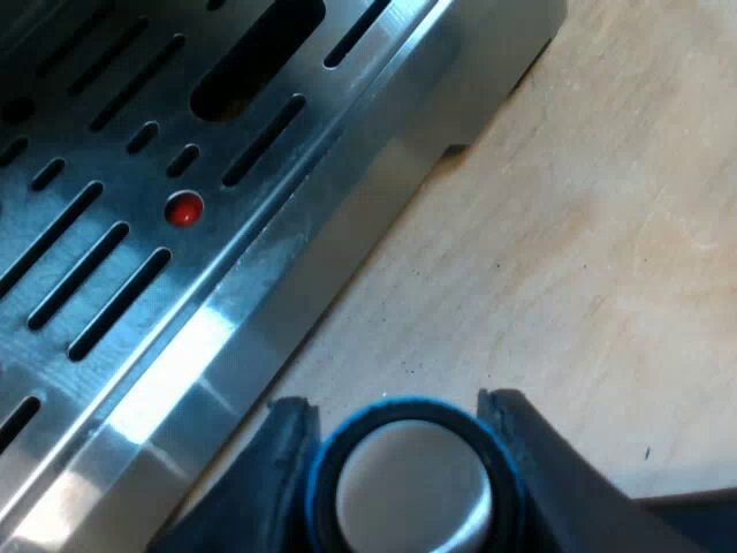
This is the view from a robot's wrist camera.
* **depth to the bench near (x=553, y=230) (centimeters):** 24.5
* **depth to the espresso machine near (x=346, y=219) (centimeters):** 20.6
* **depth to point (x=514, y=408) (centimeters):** 10.7
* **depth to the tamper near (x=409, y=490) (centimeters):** 8.0
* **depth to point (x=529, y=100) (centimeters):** 26.9
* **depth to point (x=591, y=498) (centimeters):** 8.1
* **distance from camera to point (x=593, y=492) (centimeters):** 8.3
